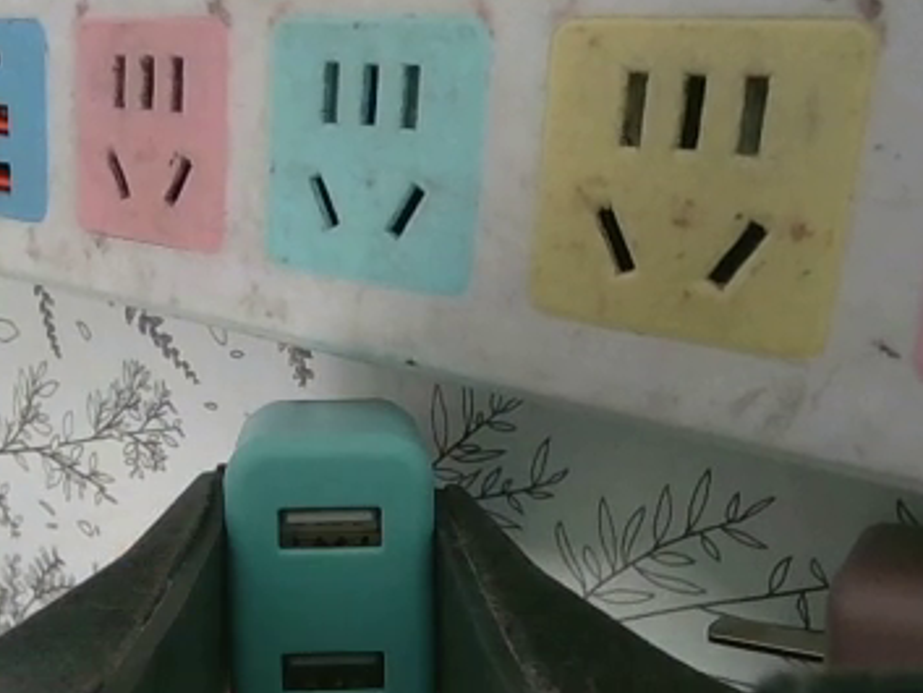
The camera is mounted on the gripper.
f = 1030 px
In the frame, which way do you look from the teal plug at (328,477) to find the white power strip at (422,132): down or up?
up
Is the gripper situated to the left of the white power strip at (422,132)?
Yes
